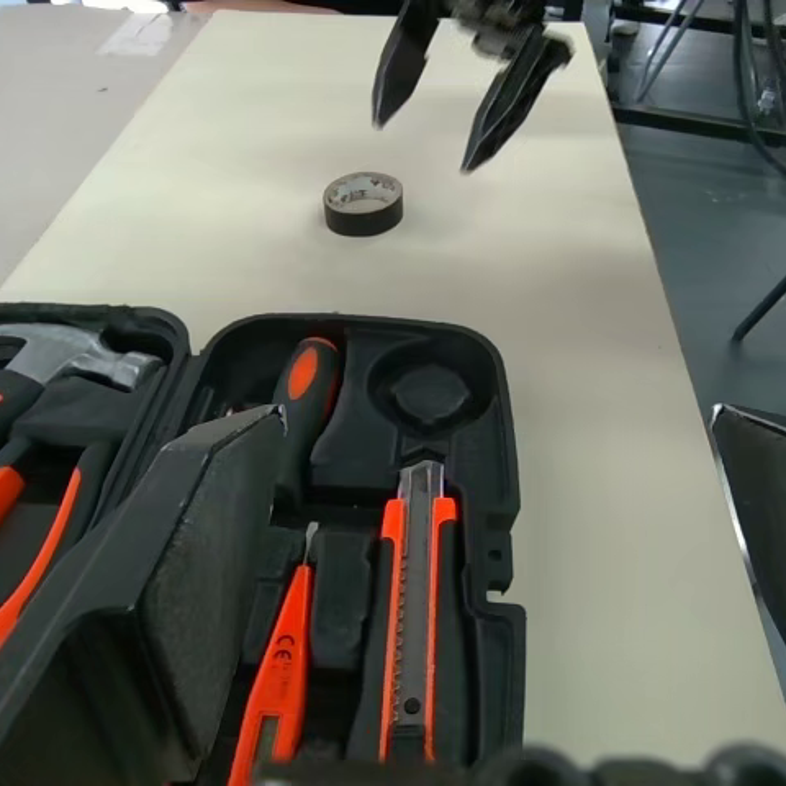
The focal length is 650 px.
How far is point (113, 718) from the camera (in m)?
0.061
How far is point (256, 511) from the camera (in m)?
0.090
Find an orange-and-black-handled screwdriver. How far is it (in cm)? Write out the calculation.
Location: (272, 727)
Endpoints: (258, 666), (306, 678)
Apparent span = √((306 - 258)² + (678 - 666)²) = 49 px
Real span ≈ 1.6 cm
Depth = focal length × real span / apparent span = 650 × 1.6 / 49 = 21.2 cm
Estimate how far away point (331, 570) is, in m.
0.231
